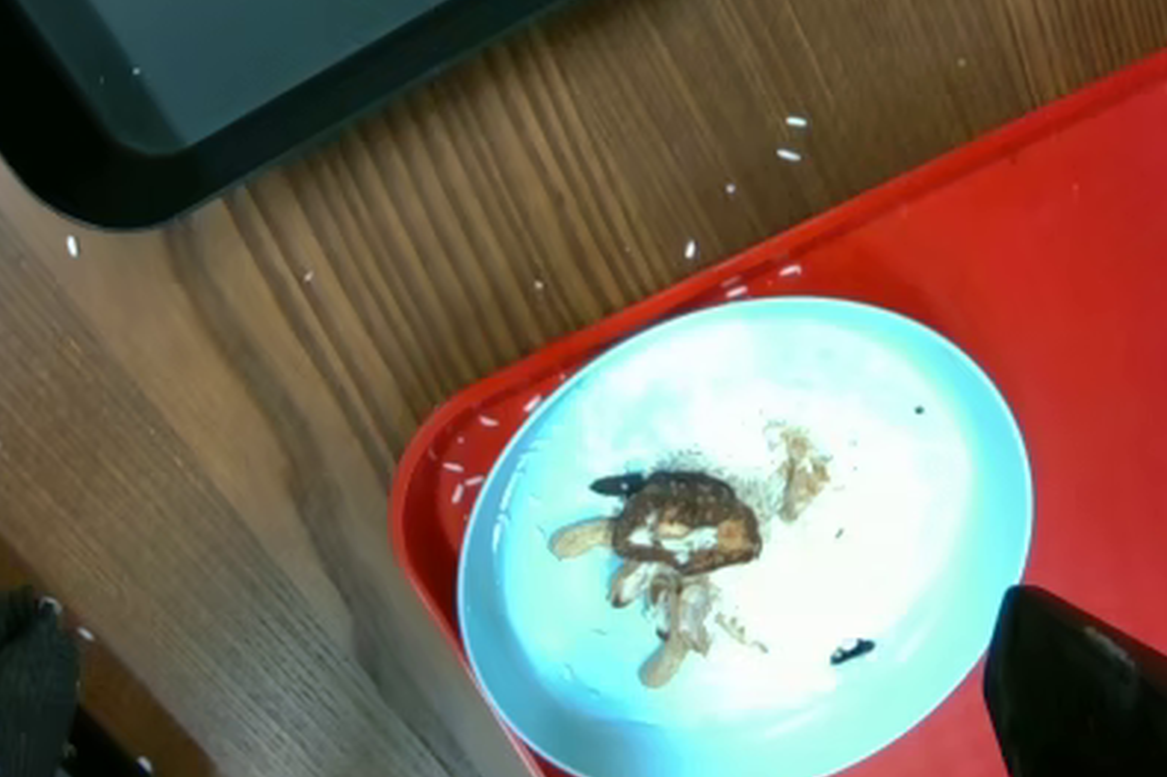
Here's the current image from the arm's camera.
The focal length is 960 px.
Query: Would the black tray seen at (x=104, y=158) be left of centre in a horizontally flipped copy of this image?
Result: no
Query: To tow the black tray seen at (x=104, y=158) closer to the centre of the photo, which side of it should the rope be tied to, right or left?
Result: right
